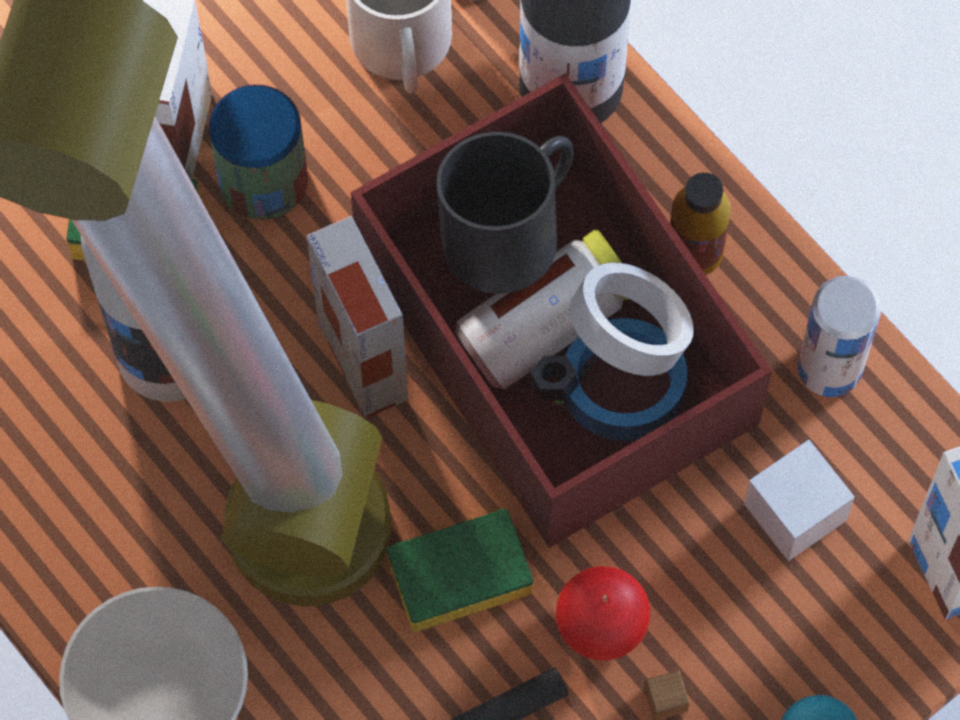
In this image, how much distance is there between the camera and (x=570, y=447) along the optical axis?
8.180ft

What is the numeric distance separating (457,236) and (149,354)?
0.257 metres

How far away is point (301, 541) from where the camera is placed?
2.321 m

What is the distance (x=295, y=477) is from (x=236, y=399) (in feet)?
0.511

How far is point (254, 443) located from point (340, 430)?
0.163 metres

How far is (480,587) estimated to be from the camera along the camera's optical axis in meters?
2.422

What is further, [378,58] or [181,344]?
[378,58]

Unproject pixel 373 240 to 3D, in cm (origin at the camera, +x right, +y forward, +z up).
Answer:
(-8.5, 246.5, 9.5)

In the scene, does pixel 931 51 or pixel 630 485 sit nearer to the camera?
pixel 630 485

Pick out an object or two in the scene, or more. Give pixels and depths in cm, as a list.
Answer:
- jar [535, 314]: 245.0 cm

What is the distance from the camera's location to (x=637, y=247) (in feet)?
8.320

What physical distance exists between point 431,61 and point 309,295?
0.229 m

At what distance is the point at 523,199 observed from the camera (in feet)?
8.154

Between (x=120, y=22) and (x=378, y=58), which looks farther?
(x=378, y=58)

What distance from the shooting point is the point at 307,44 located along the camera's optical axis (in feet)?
8.628

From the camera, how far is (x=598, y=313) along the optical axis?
2.381 m

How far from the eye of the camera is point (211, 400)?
212.4cm

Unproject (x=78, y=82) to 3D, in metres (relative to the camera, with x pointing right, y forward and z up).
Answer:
(-0.227, 1.758, 0.157)
